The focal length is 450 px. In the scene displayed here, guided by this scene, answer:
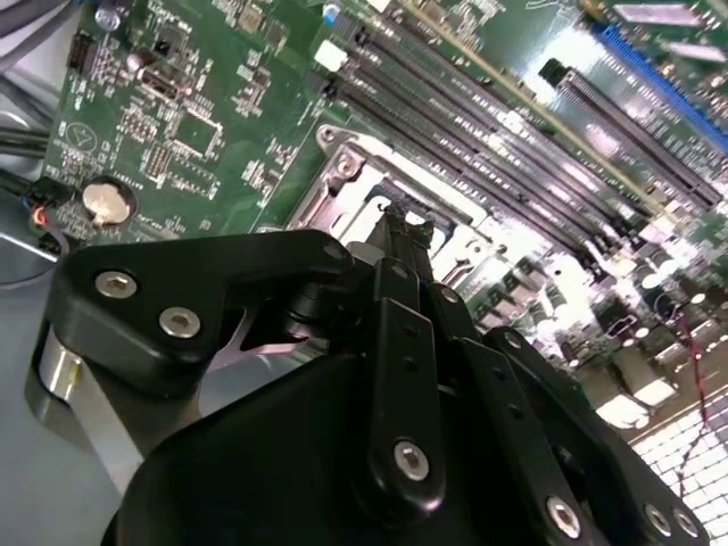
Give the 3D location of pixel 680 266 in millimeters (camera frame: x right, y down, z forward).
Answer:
(150, -2, 211)

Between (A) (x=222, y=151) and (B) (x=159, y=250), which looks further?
(A) (x=222, y=151)

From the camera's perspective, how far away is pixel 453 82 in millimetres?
164

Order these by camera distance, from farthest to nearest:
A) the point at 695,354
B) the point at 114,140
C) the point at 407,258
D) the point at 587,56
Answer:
the point at 695,354 > the point at 114,140 > the point at 587,56 > the point at 407,258

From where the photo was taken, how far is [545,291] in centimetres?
22.2

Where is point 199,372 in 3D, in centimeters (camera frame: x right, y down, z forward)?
(-2.6, 1.6, 7.1)

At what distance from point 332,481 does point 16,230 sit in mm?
220

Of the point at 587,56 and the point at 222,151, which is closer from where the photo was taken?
the point at 587,56

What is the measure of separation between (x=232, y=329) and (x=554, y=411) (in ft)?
0.238

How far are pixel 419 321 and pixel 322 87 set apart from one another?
96mm

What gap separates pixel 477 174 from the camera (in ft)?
0.612

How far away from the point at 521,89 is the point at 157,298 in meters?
0.151

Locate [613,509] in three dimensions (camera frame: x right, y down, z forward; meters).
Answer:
(0.045, 0.042, 0.079)

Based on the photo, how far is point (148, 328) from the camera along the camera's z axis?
68 millimetres

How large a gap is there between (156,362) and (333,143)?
0.439 ft

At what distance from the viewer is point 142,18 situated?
0.160 meters

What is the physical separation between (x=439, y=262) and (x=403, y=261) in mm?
78

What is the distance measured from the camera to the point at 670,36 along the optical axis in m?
0.120

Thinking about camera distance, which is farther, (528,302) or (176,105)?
(528,302)

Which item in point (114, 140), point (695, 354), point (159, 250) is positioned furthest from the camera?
point (695, 354)

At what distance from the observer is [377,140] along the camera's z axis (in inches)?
7.11

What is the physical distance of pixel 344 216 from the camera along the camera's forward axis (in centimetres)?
19.5

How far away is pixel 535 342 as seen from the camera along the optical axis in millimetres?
241
